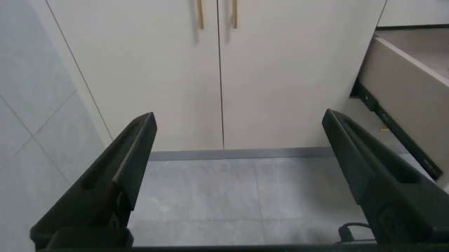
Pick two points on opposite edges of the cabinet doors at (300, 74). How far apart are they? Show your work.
Physical size ~ 41.4 cm
Edge pixels: (221, 74), (356, 74)
Size in the image = 356 - 221 = 135 px
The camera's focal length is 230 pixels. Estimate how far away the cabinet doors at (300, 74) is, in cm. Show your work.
Distance from the camera = focal length * physical size / size in the image = 230 * 41.4 / 135 = 70.5 cm
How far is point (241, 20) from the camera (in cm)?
58.1
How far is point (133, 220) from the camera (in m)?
0.805
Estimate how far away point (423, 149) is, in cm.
48.2
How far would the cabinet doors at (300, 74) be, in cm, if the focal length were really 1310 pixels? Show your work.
Distance from the camera = focal length * physical size / size in the image = 1310 * 41.4 / 135 = 401.7 cm
